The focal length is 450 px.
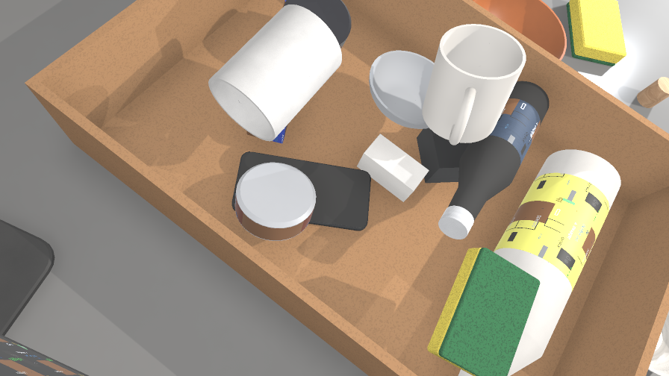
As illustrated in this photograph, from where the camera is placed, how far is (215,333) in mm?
464

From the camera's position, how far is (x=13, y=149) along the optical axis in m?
0.497

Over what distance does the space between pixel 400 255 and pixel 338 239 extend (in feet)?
0.248

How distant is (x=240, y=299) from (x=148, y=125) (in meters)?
0.233

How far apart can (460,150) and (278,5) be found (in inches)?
12.79

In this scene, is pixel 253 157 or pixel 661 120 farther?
pixel 661 120

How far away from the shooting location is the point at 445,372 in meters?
0.486

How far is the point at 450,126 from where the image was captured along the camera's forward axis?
46.4cm

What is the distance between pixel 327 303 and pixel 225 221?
0.481ft

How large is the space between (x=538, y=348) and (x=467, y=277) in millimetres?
110

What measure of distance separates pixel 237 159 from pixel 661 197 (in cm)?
51.9

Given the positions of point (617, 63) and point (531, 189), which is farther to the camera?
point (617, 63)

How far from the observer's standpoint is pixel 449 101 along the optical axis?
1.452 ft

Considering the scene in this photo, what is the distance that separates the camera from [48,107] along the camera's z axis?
0.426 m

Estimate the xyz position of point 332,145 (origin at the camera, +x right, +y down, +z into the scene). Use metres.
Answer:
(-0.002, -0.053, 0.563)

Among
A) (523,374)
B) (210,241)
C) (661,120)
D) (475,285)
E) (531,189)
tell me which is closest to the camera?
(475,285)

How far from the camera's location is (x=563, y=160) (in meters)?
0.531

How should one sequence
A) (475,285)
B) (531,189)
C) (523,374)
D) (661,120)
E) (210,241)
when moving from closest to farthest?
(475,285) < (210,241) < (523,374) < (531,189) < (661,120)

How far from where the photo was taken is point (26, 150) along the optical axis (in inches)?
19.65

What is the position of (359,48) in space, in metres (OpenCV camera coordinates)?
(0.035, -0.195, 0.626)

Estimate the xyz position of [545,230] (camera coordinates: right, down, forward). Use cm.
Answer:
(22.5, 4.5, 47.7)

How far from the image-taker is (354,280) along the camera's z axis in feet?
1.659
